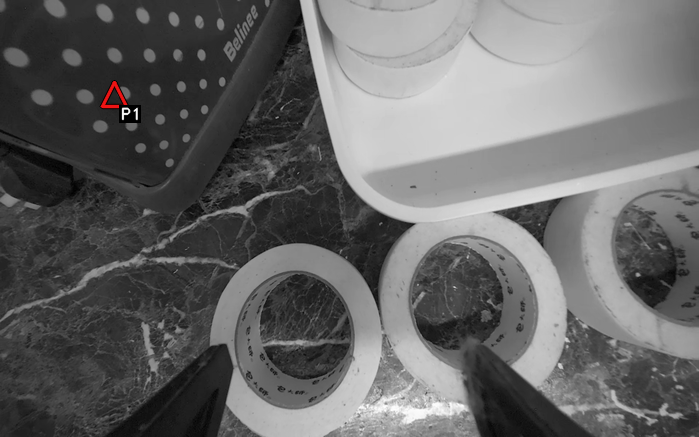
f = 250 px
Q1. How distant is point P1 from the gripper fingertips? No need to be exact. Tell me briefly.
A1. 168 mm, roughly.

